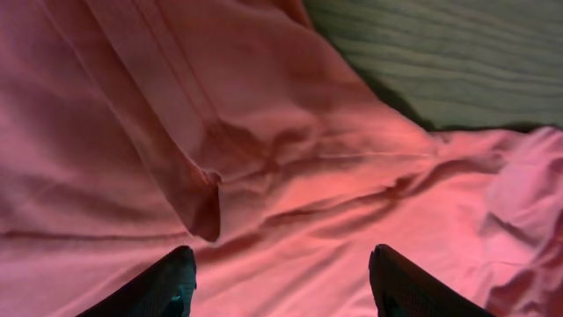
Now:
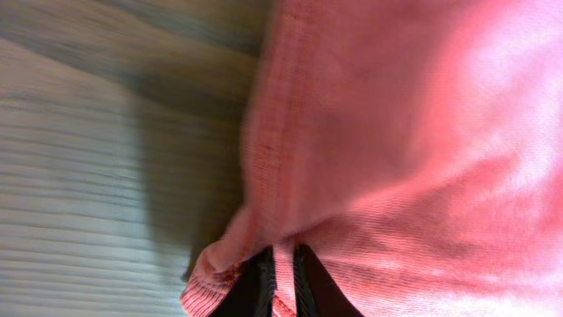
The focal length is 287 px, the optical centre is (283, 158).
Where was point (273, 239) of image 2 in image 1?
moved
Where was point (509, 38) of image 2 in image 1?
out of view
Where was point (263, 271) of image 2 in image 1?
on the gripper
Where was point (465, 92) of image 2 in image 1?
out of view
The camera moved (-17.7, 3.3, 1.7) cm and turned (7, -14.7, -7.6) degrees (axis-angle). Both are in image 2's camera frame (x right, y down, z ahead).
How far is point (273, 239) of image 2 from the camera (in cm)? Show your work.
In image 1: it moved, so can't triangulate
Depth ≈ 9.1 cm
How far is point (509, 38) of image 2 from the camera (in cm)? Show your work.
In image 1: out of view, so can't triangulate
Depth ≈ 9.3 cm
